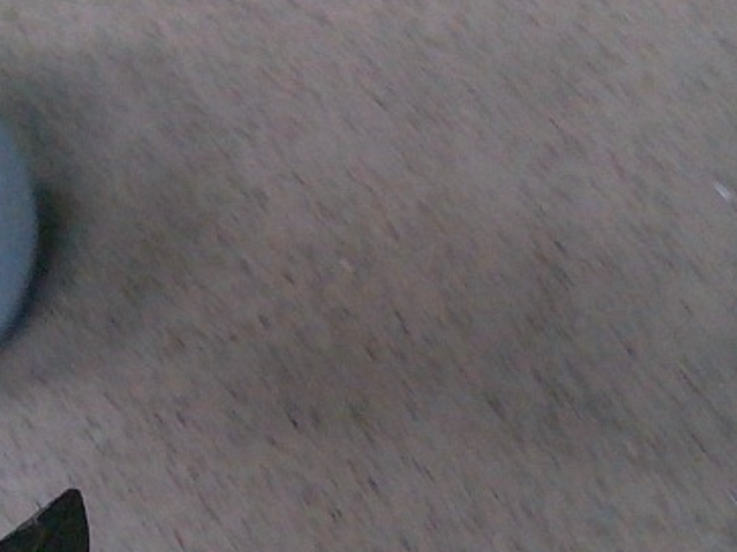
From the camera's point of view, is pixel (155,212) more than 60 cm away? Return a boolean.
False
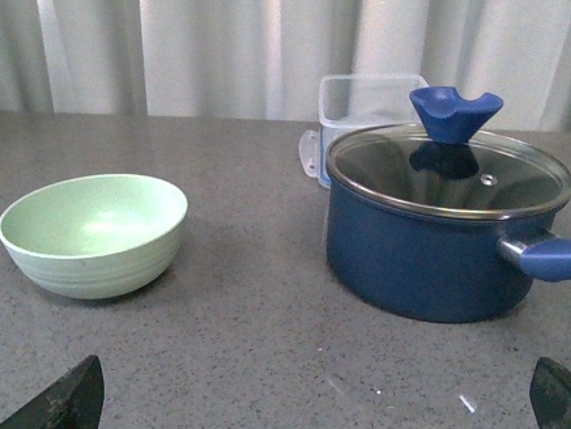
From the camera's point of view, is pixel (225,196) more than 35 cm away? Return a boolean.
True
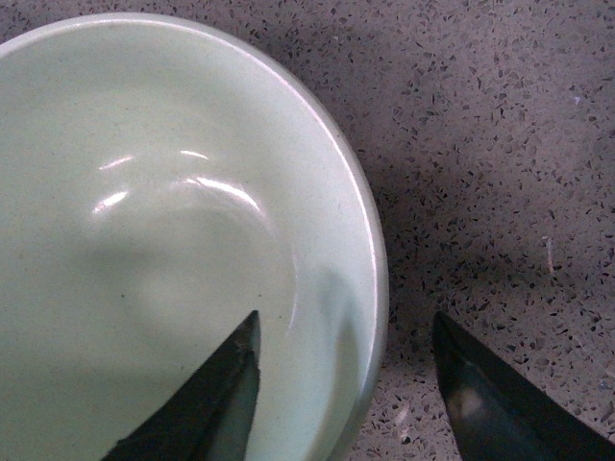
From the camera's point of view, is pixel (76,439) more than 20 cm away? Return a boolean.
False
